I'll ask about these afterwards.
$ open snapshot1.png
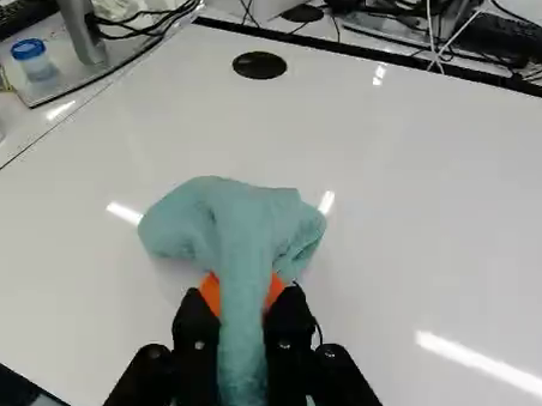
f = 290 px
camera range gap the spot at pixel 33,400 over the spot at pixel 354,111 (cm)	30
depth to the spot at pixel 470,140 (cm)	40
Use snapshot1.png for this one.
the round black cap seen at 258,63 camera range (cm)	49
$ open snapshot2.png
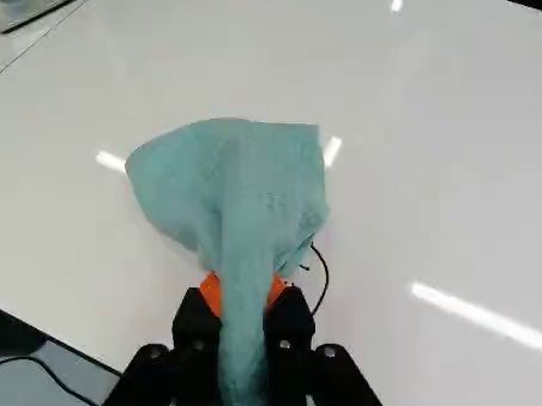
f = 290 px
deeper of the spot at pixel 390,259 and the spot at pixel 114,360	spot at pixel 390,259
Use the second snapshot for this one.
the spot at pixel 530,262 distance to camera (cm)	24
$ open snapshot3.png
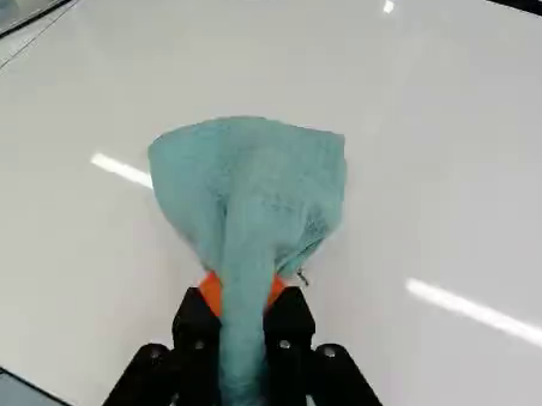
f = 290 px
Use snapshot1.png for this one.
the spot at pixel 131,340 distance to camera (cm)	20
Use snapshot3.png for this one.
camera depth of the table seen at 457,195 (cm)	26
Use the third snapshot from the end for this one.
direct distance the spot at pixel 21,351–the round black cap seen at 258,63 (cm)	48
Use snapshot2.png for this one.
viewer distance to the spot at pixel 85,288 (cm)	19
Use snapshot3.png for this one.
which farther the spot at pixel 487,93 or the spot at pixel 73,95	spot at pixel 487,93
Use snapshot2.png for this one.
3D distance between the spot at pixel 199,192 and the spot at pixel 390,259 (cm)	15
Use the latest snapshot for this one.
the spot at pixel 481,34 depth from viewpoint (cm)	39
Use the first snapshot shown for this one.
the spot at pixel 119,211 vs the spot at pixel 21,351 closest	spot at pixel 21,351
